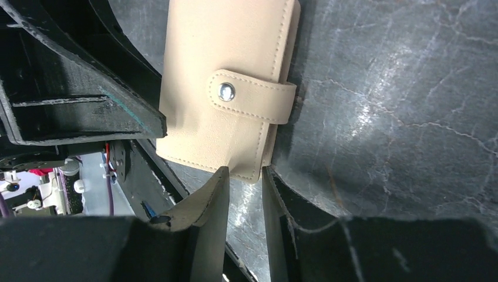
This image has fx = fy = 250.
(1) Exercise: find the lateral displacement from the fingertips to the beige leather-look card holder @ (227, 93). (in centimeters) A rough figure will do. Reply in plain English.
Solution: Close to 1 centimeter to the left.
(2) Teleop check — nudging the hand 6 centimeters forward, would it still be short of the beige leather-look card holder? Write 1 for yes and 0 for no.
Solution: 0
